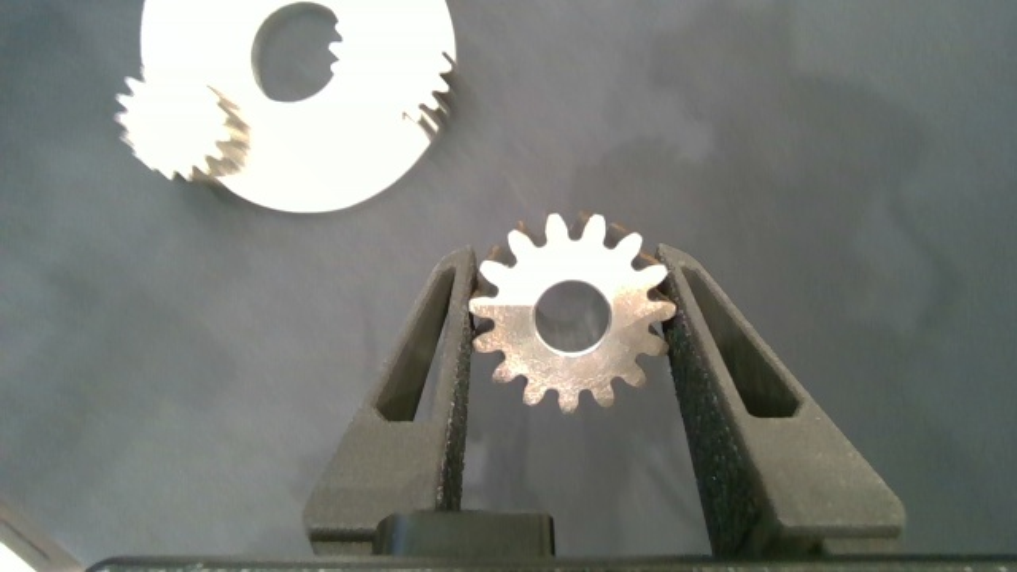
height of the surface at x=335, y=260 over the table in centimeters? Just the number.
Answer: 0.0
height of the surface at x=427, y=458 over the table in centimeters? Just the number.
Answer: 17.2
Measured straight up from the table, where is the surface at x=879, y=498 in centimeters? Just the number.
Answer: 17.5
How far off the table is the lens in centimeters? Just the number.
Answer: 24.0
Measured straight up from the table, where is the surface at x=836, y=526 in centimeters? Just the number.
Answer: 17.8
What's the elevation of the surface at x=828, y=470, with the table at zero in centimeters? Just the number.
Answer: 17.2
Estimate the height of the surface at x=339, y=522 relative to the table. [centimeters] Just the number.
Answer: 18.0
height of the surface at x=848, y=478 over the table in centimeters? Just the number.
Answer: 17.3
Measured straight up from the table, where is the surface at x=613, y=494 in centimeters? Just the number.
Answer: 0.0
